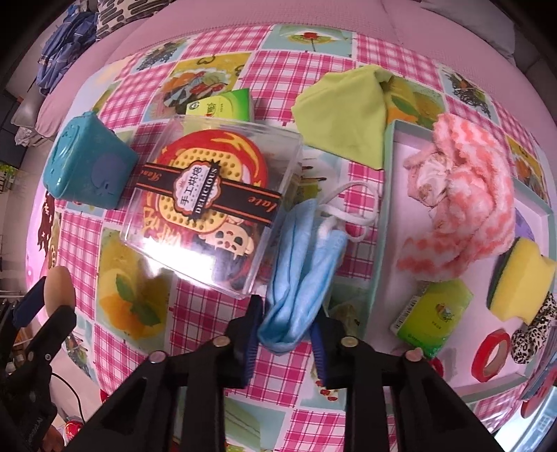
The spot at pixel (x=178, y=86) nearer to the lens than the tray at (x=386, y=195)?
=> No.
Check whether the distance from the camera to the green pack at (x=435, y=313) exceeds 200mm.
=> No.
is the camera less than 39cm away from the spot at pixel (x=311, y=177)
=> Yes.
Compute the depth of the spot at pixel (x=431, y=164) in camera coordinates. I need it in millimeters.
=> The depth is 134mm.
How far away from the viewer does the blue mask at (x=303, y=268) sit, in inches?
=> I'd say 4.3in.
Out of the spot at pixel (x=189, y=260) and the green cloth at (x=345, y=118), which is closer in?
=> It looks like the spot at pixel (x=189, y=260) is nearer.
